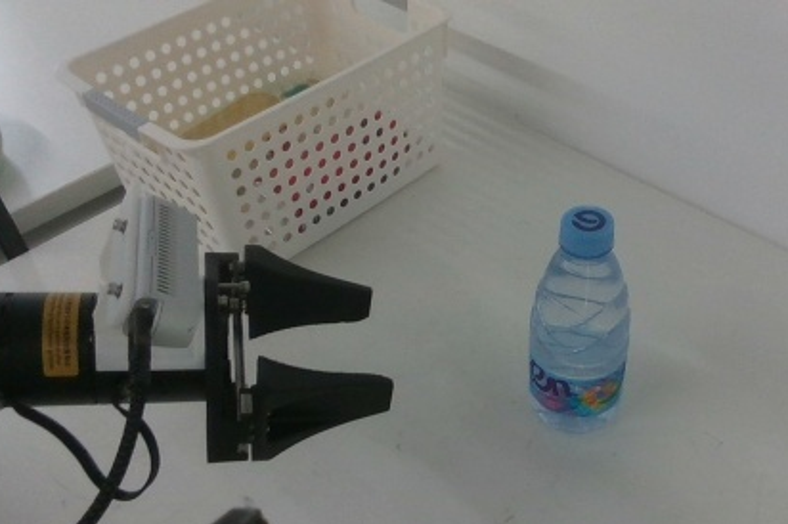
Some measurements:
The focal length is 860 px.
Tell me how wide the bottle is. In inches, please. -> 2.3 in
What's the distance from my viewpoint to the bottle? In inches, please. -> 20.3 in
